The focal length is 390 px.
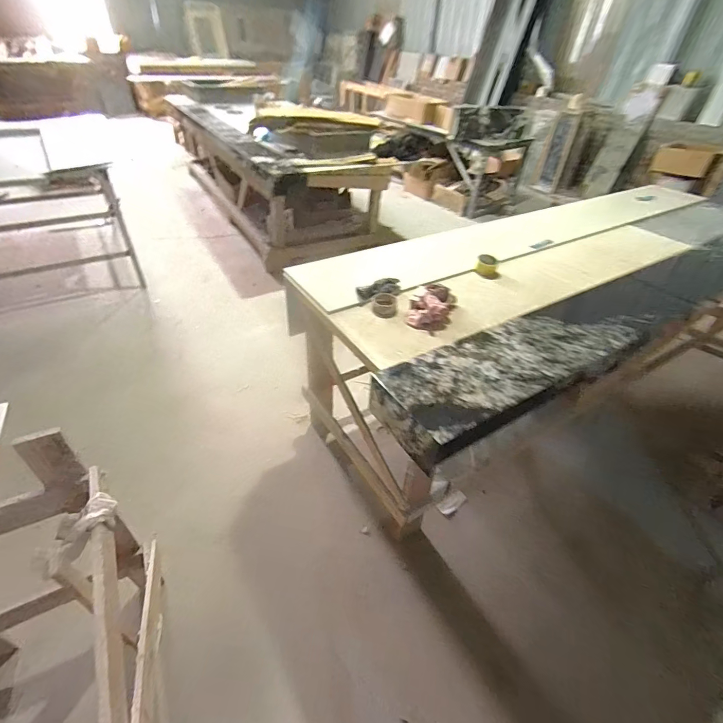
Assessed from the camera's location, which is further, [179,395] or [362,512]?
[179,395]

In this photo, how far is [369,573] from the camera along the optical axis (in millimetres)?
1362

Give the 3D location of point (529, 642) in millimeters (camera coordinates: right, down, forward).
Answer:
(555, 929, 1299)

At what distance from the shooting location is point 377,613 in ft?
4.15

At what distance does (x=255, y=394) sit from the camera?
204.6cm

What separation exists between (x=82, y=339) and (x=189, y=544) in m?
1.43

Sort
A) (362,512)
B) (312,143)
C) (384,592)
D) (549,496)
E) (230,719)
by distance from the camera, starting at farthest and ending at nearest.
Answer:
(312,143) > (549,496) > (362,512) > (384,592) > (230,719)

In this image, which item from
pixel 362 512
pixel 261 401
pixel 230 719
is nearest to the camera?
pixel 230 719

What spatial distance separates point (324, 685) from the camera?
114.6 centimetres

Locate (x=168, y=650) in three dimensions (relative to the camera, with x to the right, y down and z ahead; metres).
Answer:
(-0.592, 0.887, 1.207)

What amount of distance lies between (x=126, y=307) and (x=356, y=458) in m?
1.91

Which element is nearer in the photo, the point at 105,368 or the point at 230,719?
the point at 230,719

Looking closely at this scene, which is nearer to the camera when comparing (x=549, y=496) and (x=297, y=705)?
(x=297, y=705)

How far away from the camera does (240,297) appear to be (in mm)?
2716

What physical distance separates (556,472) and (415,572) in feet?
2.54

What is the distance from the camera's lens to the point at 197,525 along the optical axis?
1563mm

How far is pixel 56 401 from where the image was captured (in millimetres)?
1875

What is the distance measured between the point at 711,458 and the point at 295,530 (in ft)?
5.51

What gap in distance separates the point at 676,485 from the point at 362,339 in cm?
166.4

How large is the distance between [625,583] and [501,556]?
57.3 centimetres

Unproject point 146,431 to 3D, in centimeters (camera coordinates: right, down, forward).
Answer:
(-103.4, 33.7, 188.8)

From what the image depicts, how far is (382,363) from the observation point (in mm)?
1060

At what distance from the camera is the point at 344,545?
144.1 cm
